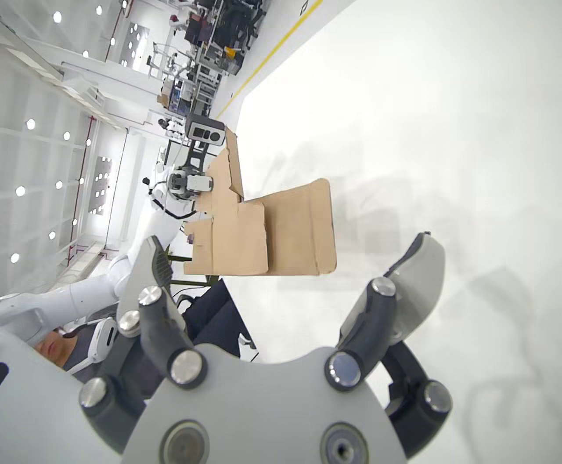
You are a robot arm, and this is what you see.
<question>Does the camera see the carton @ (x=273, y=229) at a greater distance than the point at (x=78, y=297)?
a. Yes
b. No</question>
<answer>b.</answer>
